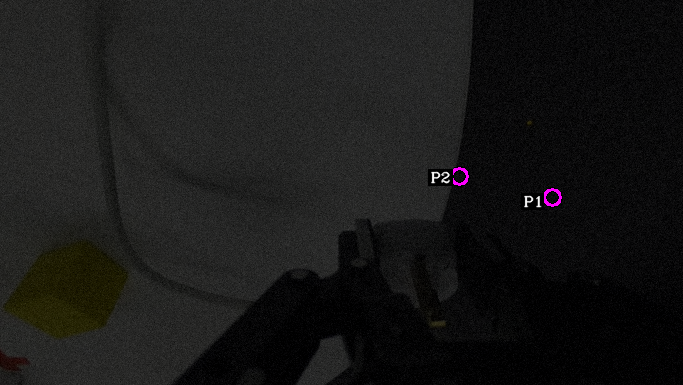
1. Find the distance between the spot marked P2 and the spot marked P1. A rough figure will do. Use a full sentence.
From the spot marked P2 to the spot marked P1 it is 32 cm.
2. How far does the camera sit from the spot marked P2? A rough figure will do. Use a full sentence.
Judging by eye, the spot marked P2 is 118 cm from the camera.
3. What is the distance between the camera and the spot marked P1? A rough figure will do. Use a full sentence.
Measured from the camera, the spot marked P1 is 124 cm away.
